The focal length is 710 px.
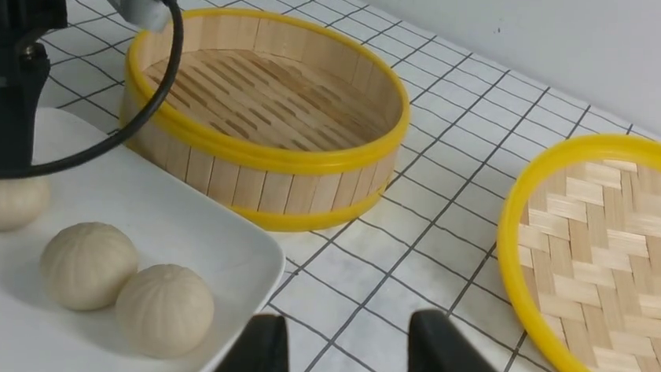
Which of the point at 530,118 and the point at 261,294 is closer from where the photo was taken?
the point at 261,294

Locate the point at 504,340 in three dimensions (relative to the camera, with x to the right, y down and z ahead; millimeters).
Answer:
(113, 100, 466)

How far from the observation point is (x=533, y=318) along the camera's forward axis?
1.443ft

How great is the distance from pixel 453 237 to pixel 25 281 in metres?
0.300

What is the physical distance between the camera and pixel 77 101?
0.575 metres

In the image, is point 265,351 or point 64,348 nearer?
point 265,351

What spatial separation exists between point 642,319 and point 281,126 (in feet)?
0.964

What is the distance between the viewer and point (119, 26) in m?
0.692

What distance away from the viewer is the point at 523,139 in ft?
2.272

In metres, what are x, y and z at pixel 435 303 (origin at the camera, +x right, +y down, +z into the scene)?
(0.070, 0.079, 0.478)

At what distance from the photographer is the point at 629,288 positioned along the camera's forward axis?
498 millimetres

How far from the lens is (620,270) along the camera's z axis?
50.5cm

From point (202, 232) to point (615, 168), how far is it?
30.8 cm

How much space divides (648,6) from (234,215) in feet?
1.651

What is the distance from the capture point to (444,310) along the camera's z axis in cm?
47.5

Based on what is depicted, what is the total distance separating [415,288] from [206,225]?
14.8 centimetres

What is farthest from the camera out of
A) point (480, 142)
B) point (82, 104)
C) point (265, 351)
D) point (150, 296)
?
point (480, 142)

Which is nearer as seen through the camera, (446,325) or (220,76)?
(446,325)

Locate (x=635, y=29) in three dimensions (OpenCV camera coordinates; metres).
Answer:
(0.314, -0.162, 0.743)

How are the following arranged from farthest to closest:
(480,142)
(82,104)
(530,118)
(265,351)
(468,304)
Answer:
(530,118) → (480,142) → (82,104) → (468,304) → (265,351)

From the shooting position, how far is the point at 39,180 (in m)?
0.451

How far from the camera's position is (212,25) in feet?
2.027

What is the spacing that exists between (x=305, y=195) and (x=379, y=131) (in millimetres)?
116
